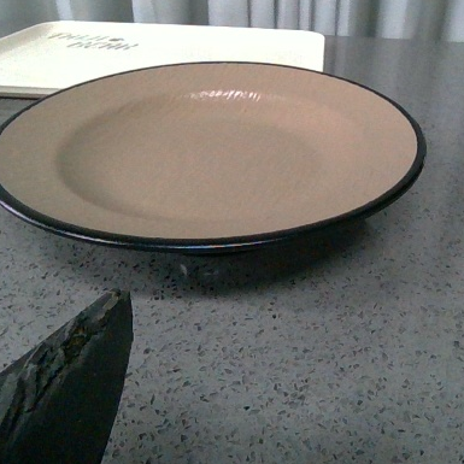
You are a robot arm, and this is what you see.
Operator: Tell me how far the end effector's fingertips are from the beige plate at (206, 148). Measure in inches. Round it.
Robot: approximately 9 inches
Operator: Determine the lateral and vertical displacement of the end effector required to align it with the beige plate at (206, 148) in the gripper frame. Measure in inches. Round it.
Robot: left by 2 inches / down by 2 inches
